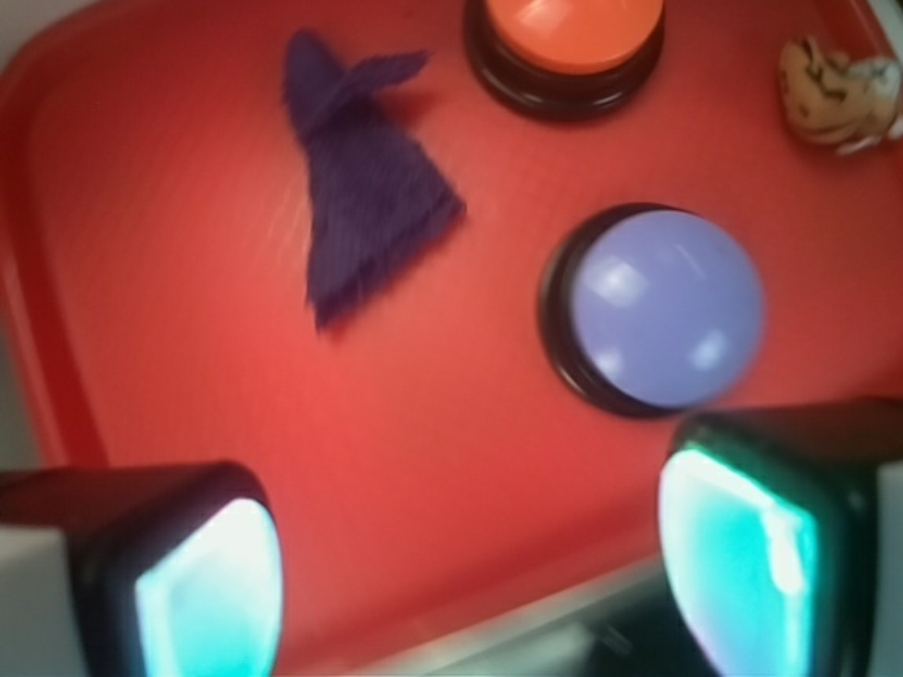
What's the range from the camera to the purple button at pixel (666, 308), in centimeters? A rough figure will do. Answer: about 19 centimeters
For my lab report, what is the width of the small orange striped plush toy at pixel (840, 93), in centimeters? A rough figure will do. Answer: about 5 centimeters
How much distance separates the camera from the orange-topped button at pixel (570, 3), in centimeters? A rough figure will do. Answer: about 19 centimeters
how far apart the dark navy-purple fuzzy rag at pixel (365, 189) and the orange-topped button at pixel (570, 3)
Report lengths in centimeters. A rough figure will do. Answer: about 11 centimeters
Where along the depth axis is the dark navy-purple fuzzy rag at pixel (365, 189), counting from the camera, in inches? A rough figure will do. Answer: about 8 inches
